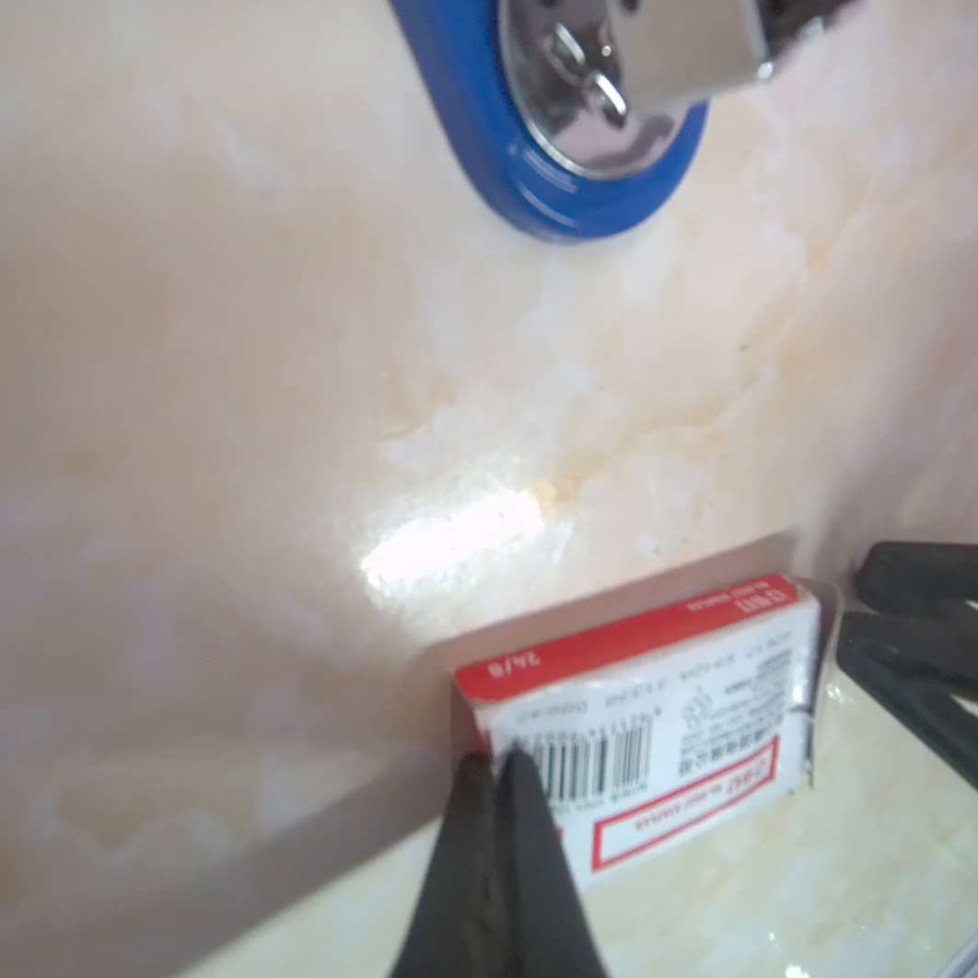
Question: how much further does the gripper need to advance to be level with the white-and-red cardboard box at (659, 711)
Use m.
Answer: 0.009 metres.

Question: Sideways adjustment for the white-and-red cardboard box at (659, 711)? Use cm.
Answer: Right 2.7 centimetres.

